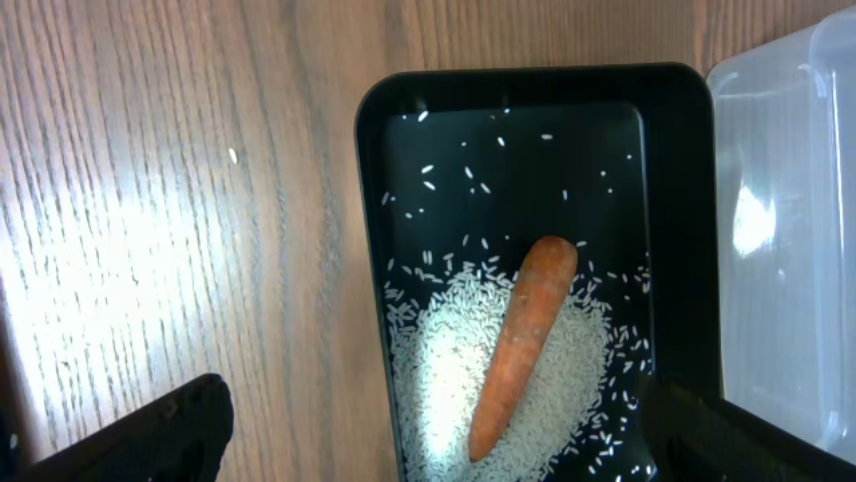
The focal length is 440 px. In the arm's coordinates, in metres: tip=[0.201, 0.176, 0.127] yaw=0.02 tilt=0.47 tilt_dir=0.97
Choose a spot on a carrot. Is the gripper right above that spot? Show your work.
Carrot: pixel (549, 269)
Going straight down, the gripper lands at: (353, 284)
Error right in the image ~ 0.094 m
Error up in the image ~ 0.010 m
Image right, in the arm's axes = (cos(yaw), sin(yaw)) = (cos(0.02), sin(0.02)) = (1.000, 0.020)
Image up, in the arm's axes = (-sin(yaw), cos(yaw)) = (-0.020, 1.000)
Move = error right * image right + error up * image up = 0.094 * (1.000, 0.020) + 0.010 * (-0.020, 1.000) = (0.094, 0.012) m
Target = tip + move = (0.201, 0.176) + (0.094, 0.012) = (0.295, 0.188) m
Distance to move = sqrt(0.094**2 + 0.012**2) = 0.095 m
Lined up (within 0.02 m)? 0.095 >= 0.02, so no
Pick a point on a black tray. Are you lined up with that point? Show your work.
Black tray: pixel (625, 115)
Going straight down, the gripper lands at: (353, 284)
Error right in the image ~ 0.158 m
Error up in the image ~ 0.096 m
Image right, in the arm's axes = (cos(yaw), sin(yaw)) = (cos(0.02), sin(0.02)) = (1.000, 0.020)
Image up, in the arm's axes = (-sin(yaw), cos(yaw)) = (-0.020, 1.000)
Move = error right * image right + error up * image up = 0.158 * (1.000, 0.020) + 0.096 * (-0.020, 1.000) = (0.156, 0.099) m
Target = tip + move = (0.201, 0.176) + (0.156, 0.099) = (0.357, 0.275) m
Distance to move = sqrt(0.156**2 + 0.099**2) = 0.185 m
Lined up (within 0.02 m)? 0.185 >= 0.02, so no
